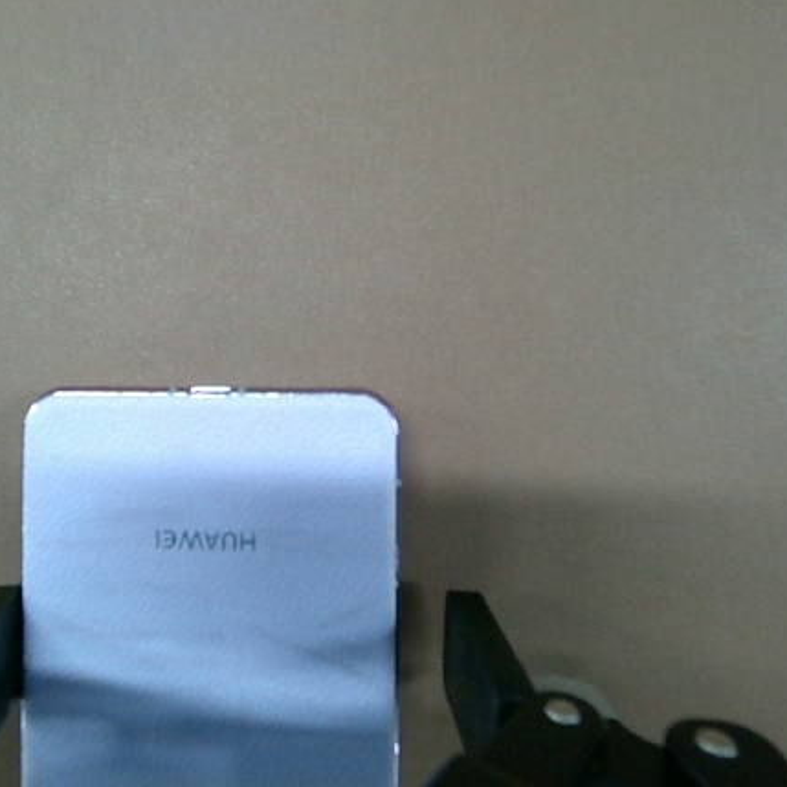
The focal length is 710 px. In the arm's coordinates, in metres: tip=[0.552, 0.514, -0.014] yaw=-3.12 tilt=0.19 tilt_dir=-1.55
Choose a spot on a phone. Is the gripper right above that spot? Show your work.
Phone: pixel (213, 549)
Going straight down, the gripper lands at: (242, 608)
Gap right in the picture ≈ -0.004 m
Gap up in the picture ≈ 0.018 m
Picture right, in the arm's axes = (cos(yaw), sin(yaw)) = (cos(-3.12), sin(-3.12)) = (-1.000, -0.022)
Picture up, in the arm's axes = (-sin(yaw), cos(yaw)) = (0.022, -1.000)
Move = gap right × picture right + gap up × picture up = -0.004 × (-1.000, -0.022) + 0.018 × (0.022, -1.000) = (0.004, -0.018) m
New position = tip + move = (0.552, 0.514) + (0.004, -0.018) = (0.556, 0.496) m
Length of the move = √(0.004² + (-0.018)²) = 0.018 m
Lined up (within 0.02 m)? 0.018 < 0.02, so yes
